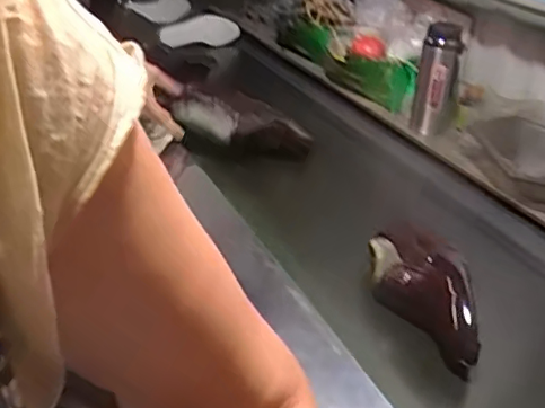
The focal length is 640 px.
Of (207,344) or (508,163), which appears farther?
(508,163)

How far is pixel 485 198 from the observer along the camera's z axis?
111.6cm

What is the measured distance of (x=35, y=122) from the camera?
7.57 inches

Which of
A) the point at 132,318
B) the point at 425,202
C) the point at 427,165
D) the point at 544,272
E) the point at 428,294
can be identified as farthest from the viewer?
the point at 427,165

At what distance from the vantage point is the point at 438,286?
797 millimetres

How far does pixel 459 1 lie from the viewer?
134.4 centimetres

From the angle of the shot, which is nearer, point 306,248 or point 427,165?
point 306,248

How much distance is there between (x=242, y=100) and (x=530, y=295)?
625mm

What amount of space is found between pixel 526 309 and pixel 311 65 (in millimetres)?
929

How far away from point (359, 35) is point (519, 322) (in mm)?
871

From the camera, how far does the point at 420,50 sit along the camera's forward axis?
4.206 ft

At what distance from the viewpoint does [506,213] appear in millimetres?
1068

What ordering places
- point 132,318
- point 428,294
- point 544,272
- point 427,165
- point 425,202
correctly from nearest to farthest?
point 132,318, point 428,294, point 544,272, point 425,202, point 427,165

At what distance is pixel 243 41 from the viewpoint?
1.959 m

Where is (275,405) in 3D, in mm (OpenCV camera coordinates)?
(2, 99, 314)

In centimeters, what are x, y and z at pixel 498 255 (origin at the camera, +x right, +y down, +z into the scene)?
(35.5, 8.1, 99.4)

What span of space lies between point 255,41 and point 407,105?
71.1 centimetres

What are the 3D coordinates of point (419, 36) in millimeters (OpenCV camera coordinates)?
(304, -347, 1313)

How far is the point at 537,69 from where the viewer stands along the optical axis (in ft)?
4.092

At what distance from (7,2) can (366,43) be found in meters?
1.361

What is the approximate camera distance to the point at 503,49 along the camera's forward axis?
1.292 m

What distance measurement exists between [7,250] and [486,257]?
0.910 m

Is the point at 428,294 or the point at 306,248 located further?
the point at 306,248
